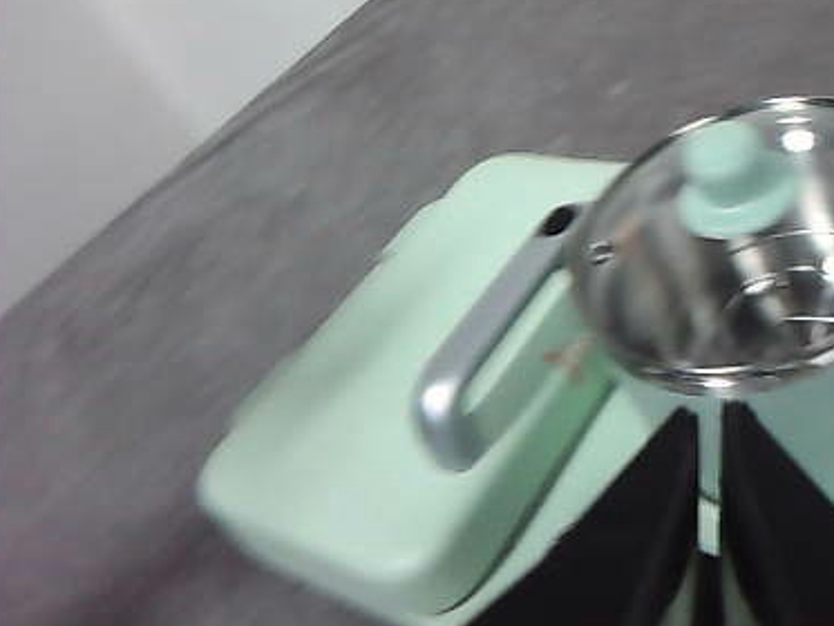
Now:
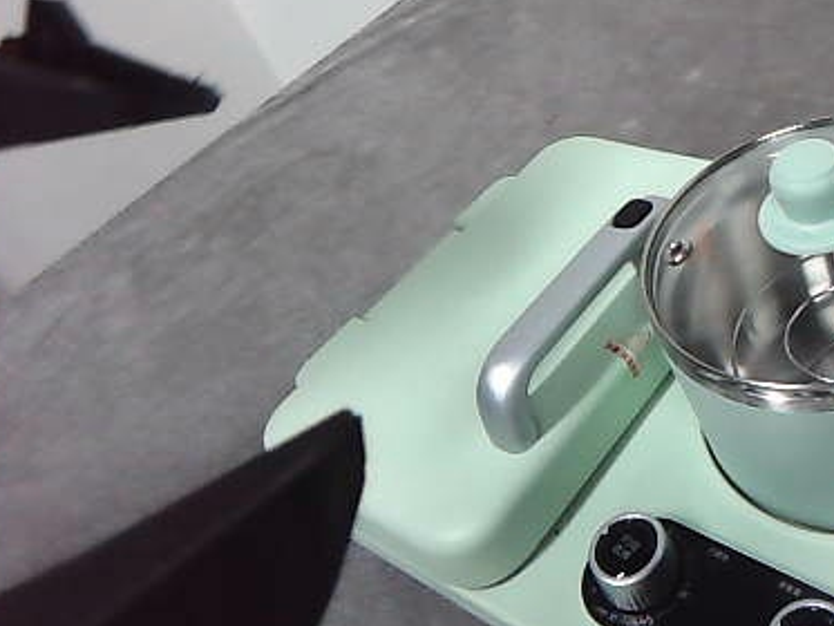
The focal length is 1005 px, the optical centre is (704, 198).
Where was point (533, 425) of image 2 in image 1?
[475, 443]
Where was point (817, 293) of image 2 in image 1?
[752, 283]
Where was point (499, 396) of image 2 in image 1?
[436, 418]
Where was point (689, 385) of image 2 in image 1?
[633, 384]
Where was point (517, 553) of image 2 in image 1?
[470, 576]
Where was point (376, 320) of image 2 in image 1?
[307, 358]
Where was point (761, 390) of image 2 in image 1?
[701, 377]
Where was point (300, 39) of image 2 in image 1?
[221, 94]
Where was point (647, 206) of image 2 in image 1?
[572, 212]
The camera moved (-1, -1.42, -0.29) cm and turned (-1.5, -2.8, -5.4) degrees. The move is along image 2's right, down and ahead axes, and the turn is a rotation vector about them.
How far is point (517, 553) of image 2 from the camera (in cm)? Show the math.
Match in image 1: (470, 576)
Lens distortion: small
Corrected for the turn = (470, 576) rotated by (1.5, 2.8, 5.4) degrees = (491, 522)
Shift in y = 522 - 553 = -31 px
Pixels from centre = 522 - 198 = 324 px
Depth = (focal length · move down - pixels from centre · move ahead) / shift = (1005 · (-1.42) - 324 · (-0.29)) / (-31) = (-1427.1 - (-93.96)) / (-31) = -1333.14 / (-31) = 43.0 cm
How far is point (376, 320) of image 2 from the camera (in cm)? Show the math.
Match in image 1: (307, 358)
Lens distortion: small
Corrected for the turn = (307, 358) rotated by (1.5, 2.8, 5.4) degrees = (352, 294)
Shift in y = 294 - 320 = -26 px
Pixels from centre = 294 - 198 = 96 px
Depth = (focal length · move down - pixels from centre · move ahead) / shift = (1005 · (-1.42) - 96 · (-0.29)) / (-26) = (-1427.1 - (-27.84)) / (-26) = -1399.26 / (-26) = 53.8 cm
